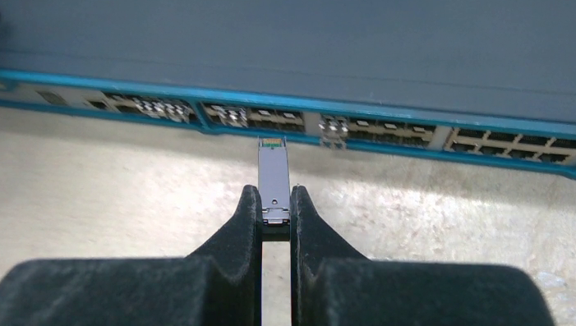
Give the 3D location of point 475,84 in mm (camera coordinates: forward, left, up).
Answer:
(171, -90, 38)

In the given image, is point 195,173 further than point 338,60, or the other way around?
point 195,173

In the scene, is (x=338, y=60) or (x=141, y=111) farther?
(x=141, y=111)

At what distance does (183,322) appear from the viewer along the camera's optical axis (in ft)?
0.125

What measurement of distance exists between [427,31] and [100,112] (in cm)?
20.9

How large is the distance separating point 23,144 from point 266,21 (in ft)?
0.621

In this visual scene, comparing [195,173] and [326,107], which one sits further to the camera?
[195,173]

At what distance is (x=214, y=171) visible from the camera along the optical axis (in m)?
0.215

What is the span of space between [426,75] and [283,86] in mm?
71

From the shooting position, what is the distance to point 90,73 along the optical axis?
0.676ft

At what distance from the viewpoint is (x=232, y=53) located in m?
0.199

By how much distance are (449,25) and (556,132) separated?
75 mm

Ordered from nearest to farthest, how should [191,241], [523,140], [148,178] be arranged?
[523,140]
[191,241]
[148,178]

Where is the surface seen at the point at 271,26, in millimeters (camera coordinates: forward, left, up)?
(205, 10, 79)

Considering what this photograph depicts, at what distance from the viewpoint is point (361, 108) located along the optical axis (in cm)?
17.3

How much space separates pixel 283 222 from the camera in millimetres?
140

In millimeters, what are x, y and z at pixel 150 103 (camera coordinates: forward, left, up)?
(203, 79, 35)

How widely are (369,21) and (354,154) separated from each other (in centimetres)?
7.5

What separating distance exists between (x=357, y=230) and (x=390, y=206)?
0.075ft

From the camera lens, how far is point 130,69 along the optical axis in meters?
0.203

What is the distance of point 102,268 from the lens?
3.5 centimetres

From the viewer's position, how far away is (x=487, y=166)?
0.196m

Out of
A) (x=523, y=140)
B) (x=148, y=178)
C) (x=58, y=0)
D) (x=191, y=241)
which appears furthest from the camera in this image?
(x=58, y=0)
